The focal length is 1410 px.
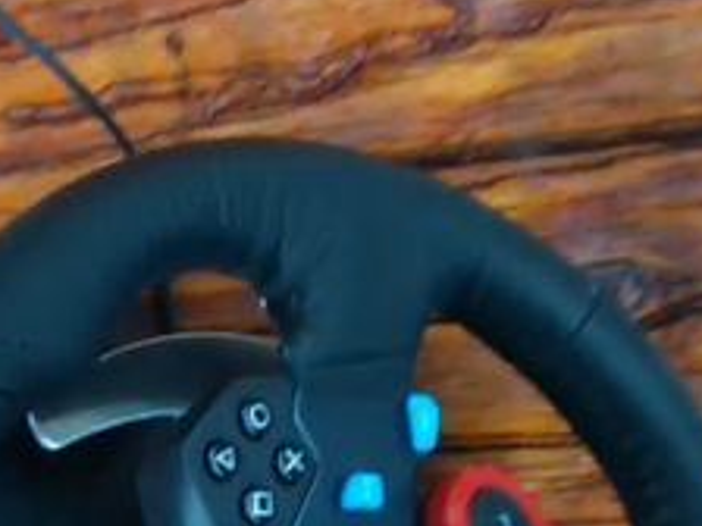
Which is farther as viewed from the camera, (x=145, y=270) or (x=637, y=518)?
(x=637, y=518)

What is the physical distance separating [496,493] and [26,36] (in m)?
0.210

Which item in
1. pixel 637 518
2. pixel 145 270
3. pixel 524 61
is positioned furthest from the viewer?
pixel 524 61

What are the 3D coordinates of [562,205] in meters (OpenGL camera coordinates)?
(0.065, 0.018, -0.457)

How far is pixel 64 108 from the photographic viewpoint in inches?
17.86

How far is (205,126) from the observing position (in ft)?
1.491

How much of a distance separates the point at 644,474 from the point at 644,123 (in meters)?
0.111

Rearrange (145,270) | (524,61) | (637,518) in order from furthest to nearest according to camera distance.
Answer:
1. (524,61)
2. (637,518)
3. (145,270)

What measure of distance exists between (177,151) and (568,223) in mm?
162

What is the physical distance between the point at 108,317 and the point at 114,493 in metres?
0.063

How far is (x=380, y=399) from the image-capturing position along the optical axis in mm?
358

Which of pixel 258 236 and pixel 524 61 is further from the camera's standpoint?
pixel 524 61

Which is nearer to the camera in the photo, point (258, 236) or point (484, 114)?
point (258, 236)

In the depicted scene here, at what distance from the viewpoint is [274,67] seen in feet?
1.476

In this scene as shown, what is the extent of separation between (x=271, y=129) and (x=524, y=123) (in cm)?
7.8

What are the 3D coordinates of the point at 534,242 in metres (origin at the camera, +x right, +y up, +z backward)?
(0.049, 0.005, -0.399)

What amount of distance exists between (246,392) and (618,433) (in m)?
0.122

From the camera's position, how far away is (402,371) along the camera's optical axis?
0.364 meters

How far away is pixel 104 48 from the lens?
450 millimetres

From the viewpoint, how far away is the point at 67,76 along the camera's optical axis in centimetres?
45.2

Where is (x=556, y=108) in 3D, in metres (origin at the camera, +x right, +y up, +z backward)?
(0.062, 0.047, -0.451)

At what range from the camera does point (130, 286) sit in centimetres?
32.2

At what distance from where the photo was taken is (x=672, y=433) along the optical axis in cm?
40.3
